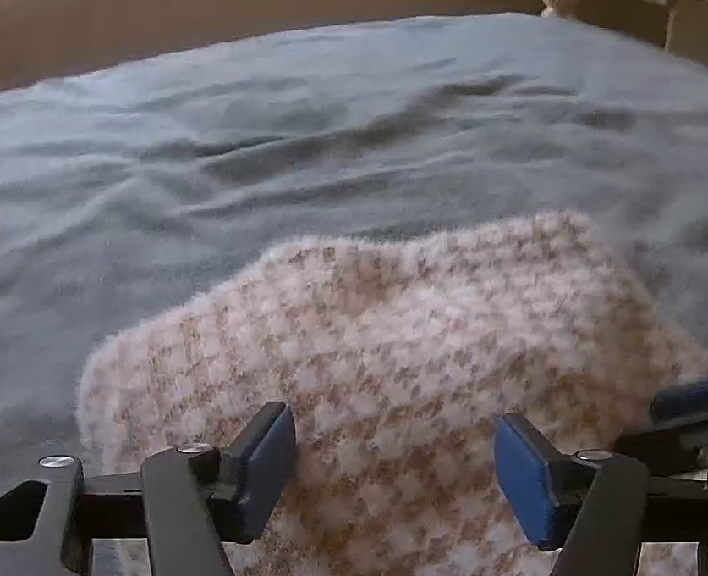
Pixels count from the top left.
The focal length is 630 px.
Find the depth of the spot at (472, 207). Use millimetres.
444 millimetres from the camera.
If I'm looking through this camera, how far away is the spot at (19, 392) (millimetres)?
The depth is 296 millimetres.
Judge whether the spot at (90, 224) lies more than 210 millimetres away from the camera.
yes
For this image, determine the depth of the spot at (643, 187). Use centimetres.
It's roughly 47 centimetres from the lens.
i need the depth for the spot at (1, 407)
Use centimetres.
The spot at (1, 407) sits about 29 centimetres away.
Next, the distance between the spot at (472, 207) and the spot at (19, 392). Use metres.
Around 0.32 metres, point to point.
